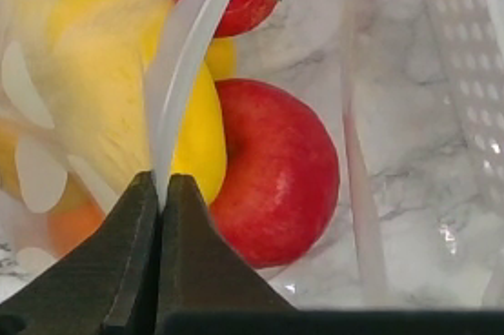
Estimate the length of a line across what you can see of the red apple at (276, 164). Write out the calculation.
True size ≈ 6.5 cm
Opposite edges: (272, 265), (280, 89)
Size in the image = √((280 - 272)² + (265 - 89)²) = 176 px
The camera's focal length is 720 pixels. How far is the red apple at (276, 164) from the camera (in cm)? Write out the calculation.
Depth = focal length · true size / size in the image = 720 · 6.5 / 176 = 26.6 cm
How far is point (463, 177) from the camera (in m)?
0.394
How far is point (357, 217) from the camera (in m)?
0.389
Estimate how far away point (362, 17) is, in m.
0.382
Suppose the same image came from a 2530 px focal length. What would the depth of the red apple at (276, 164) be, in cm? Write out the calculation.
Depth = focal length · true size / size in the image = 2530 · 6.5 / 176 = 93.4 cm
